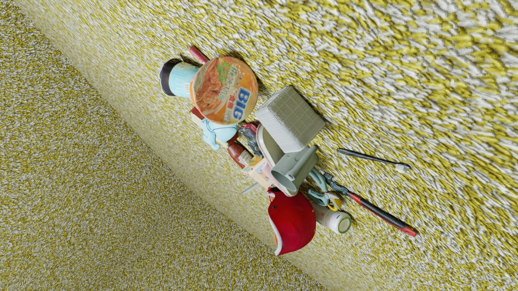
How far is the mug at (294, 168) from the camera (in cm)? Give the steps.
Edges: (314, 145), (285, 187)
Actual span ~ 13.2 cm
Span in the image = sqrt((314 - 285)**2 + (187 - 145)**2) = 51 px
Focal length ~ 370 px
Depth = focal length * actual span / span in the image = 370 * 13.2 / 51 = 95.8 cm
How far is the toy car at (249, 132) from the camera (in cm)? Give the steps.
Edges: (238, 130), (256, 130)
Actual span ~ 5.3 cm
Span in the image = 256 - 238 = 18 px
Depth = focal length * actual span / span in the image = 370 * 5.3 / 18 = 108.9 cm
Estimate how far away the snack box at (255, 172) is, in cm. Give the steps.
Edges: (245, 166), (272, 184)
Actual span ~ 11.1 cm
Span in the image = sqrt((272 - 245)**2 + (184 - 166)**2) = 32 px
Depth = focal length * actual span / span in the image = 370 * 11.1 / 32 = 128.3 cm
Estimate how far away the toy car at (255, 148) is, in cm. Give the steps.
Edges: (253, 140), (262, 158)
Actual span ~ 6.3 cm
Span in the image = sqrt((262 - 253)**2 + (158 - 140)**2) = 20 px
Depth = focal length * actual span / span in the image = 370 * 6.3 / 20 = 116.5 cm
